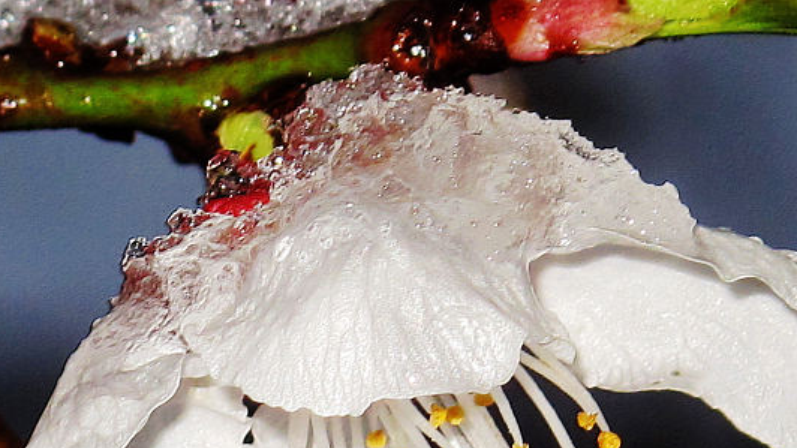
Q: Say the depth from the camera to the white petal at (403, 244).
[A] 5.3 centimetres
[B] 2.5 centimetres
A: A
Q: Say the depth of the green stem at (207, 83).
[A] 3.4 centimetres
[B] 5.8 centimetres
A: B
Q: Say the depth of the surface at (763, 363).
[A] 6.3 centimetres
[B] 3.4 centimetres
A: A
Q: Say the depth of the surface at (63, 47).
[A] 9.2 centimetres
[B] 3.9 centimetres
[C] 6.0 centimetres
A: C
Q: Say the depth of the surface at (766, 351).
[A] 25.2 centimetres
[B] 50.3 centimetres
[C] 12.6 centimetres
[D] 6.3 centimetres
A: D
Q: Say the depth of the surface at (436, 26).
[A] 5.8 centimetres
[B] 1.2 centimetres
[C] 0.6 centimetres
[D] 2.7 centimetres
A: A
